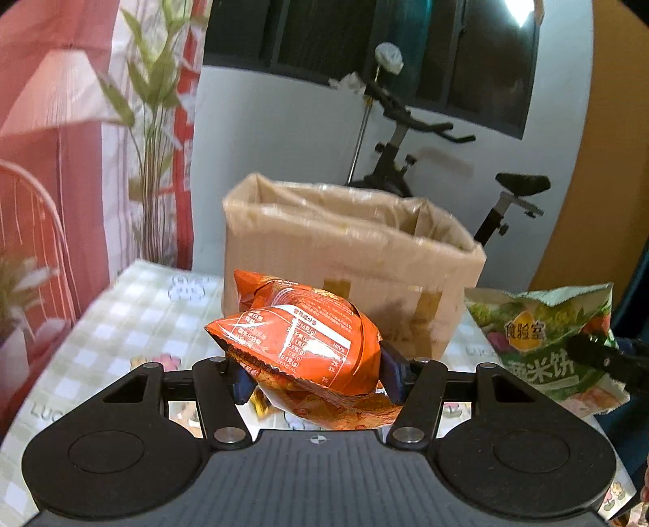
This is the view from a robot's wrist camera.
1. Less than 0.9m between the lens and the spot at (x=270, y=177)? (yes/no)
No.
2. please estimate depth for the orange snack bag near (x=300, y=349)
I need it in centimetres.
11.2cm.
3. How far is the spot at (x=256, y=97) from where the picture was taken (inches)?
43.7in.
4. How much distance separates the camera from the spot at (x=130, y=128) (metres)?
0.463m.
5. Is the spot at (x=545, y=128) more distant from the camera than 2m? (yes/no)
No.
